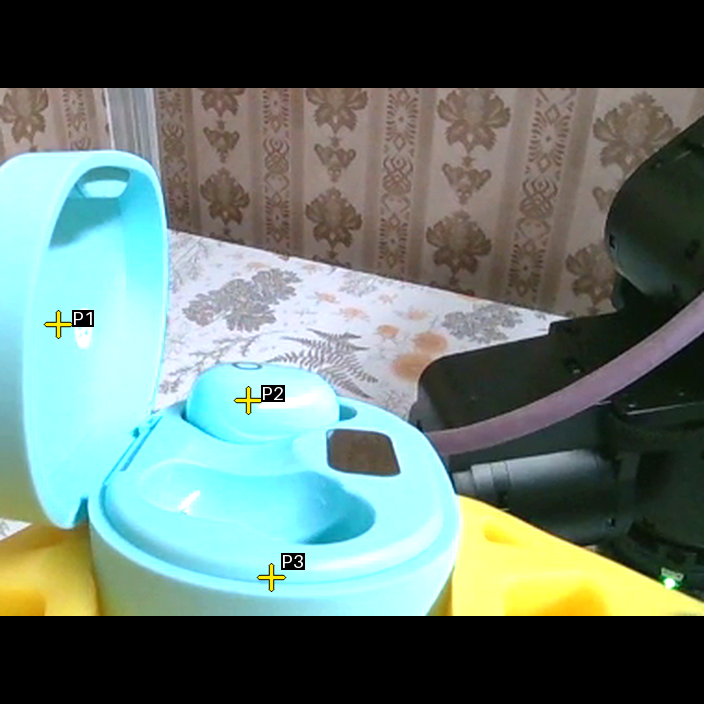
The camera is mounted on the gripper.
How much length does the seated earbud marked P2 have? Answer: Approximately 0.021 m
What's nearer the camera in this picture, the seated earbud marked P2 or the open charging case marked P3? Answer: The open charging case
